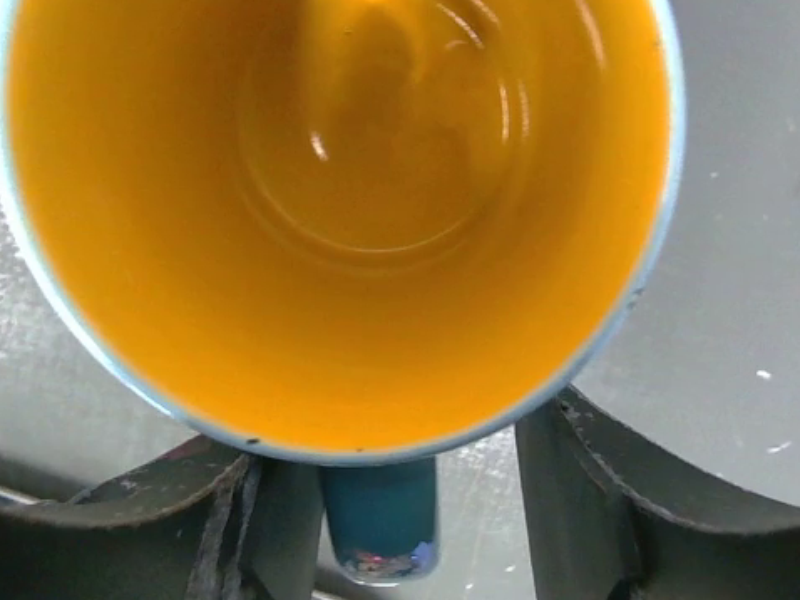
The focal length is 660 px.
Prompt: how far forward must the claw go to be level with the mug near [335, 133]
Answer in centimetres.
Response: 4.2 cm.

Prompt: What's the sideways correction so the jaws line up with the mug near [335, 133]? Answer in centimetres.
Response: Left by 2.1 cm.

